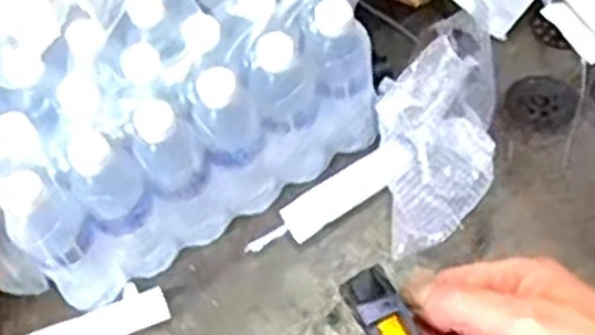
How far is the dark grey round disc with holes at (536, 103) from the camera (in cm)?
96.1
